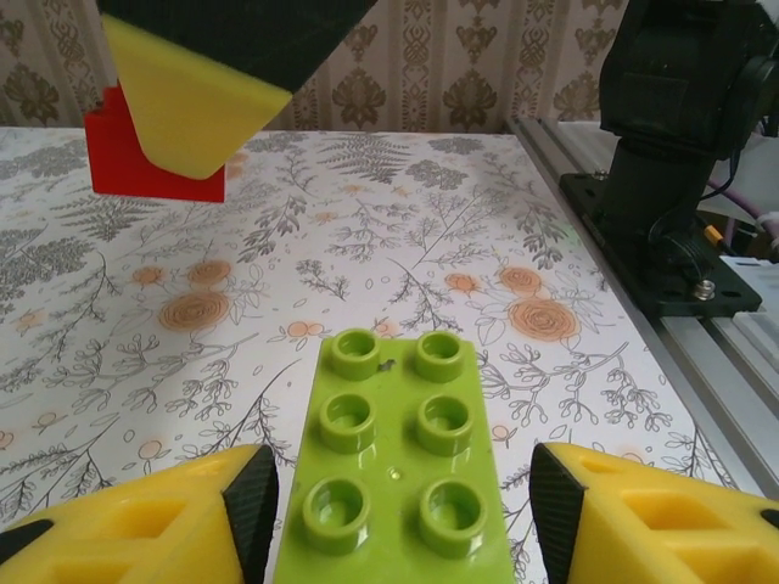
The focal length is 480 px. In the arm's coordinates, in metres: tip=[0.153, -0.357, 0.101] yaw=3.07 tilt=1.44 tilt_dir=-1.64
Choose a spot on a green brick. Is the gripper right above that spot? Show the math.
Green brick: at (396, 495)
Going straight down, the gripper lands at: (402, 466)
Gap right in the image ≈ -0.002 m
Gap up in the image ≈ -0.014 m
Image right, in the arm's axes = (cos(yaw), sin(yaw)) = (cos(3.07), sin(3.07)) = (-0.997, 0.072)
Image up, in the arm's axes = (-sin(yaw), cos(yaw)) = (-0.072, -0.997)
Move = gap right · image right + gap up · image up = -0.002 · (-0.997, 0.072) + (-0.014) · (-0.072, -0.997) = (0.003, 0.014) m
Goal = tip + move = (0.153, -0.357) + (0.003, 0.014) = (0.156, -0.343) m
Length of the move = √(0.003² + 0.014²) = 0.014 m
Lined up (within 0.02 m)? 0.014 < 0.02, so yes
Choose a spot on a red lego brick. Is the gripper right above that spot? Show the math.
Red lego brick: at (119, 169)
Going straight down, the gripper lands at: (402, 466)
Gap right in the image ≈ -0.069 m
Gap up in the image ≈ 0.054 m
Image right, in the arm's axes = (cos(yaw), sin(yaw)) = (cos(3.07), sin(3.07)) = (-0.997, 0.072)
Image up, in the arm's axes = (-sin(yaw), cos(yaw)) = (-0.072, -0.997)
Move = gap right · image right + gap up · image up = -0.069 · (-0.997, 0.072) + 0.054 · (-0.072, -0.997) = (0.065, -0.059) m
Goal = tip + move = (0.153, -0.357) + (0.065, -0.059) = (0.218, -0.416) m
Length of the move = √(0.065² + (-0.059)²) = 0.088 m
Lined up (within 0.02 m)? 0.088 ≥ 0.02, so no
